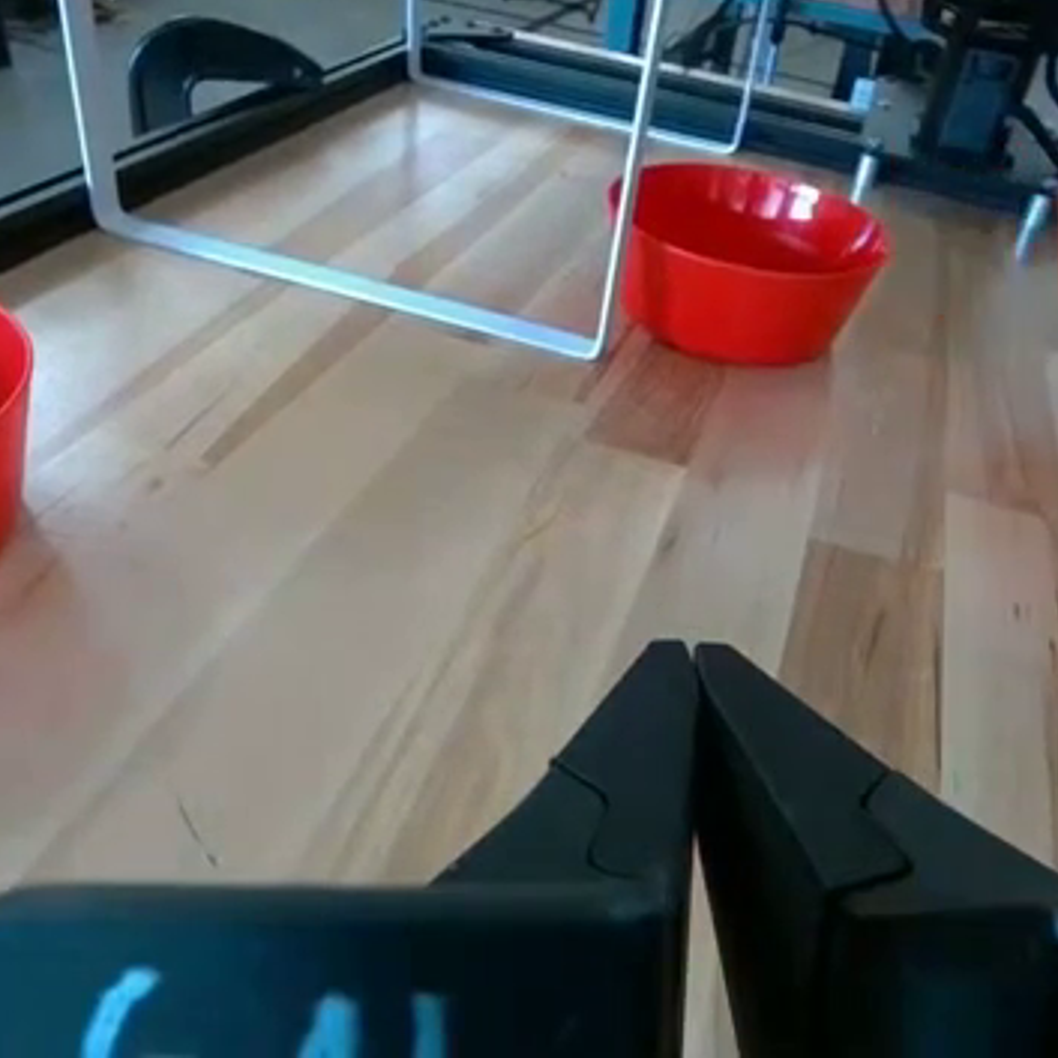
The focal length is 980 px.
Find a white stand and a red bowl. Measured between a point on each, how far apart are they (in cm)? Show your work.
White stand: at (100, 109), depth ~ 37.5 cm
Red bowl: at (717, 268), depth ~ 34.5 cm
Gap in the image plane ~ 24.7 cm
Depth gap = 37.5 - 34.5 = 3.0 cm
Total distance = sqrt(gap in the image plane**2 + depth gap**2) = sqrt(24.7**2 + 3.0**2) = 24.9 cm
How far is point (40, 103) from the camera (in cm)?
258.4
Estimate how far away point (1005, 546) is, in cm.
31.3
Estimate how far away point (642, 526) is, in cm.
29.4
